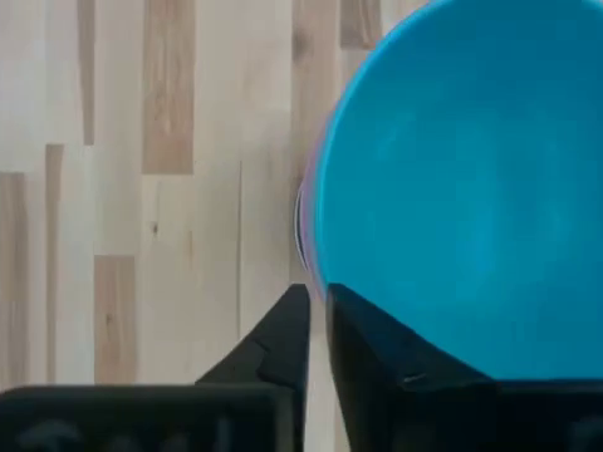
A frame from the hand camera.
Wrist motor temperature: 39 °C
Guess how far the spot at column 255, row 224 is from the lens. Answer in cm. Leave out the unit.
37

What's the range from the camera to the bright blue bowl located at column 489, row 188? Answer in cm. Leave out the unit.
18

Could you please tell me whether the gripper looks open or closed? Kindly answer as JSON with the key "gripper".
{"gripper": "closed"}

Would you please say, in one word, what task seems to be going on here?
Stacking

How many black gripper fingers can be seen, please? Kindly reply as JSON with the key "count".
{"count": 2}

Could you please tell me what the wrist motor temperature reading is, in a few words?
It is 39 °C.

